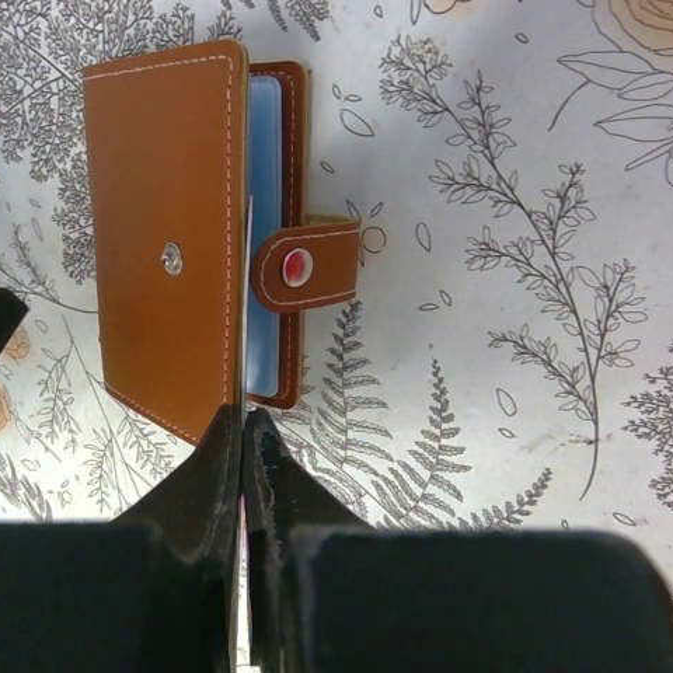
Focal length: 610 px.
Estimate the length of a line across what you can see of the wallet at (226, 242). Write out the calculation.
Physical size ≈ 7.8 cm
Edges: (212, 43), (238, 401)
Size in the image = √((238 - 212)² + (401 - 43)²) = 359 px
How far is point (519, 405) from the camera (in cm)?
16.7
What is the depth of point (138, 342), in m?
0.170
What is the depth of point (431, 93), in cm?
15.5
